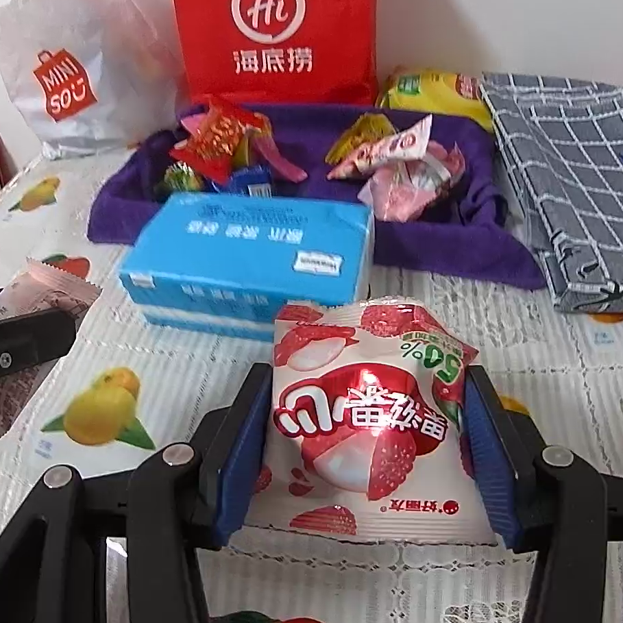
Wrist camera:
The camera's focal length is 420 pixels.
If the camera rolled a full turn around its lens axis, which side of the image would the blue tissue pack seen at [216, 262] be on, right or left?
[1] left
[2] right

[1]

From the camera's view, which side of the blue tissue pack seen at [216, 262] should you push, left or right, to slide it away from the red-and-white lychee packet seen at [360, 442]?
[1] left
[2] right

[2]

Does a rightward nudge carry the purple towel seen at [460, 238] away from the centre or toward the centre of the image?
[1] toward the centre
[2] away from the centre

[2]

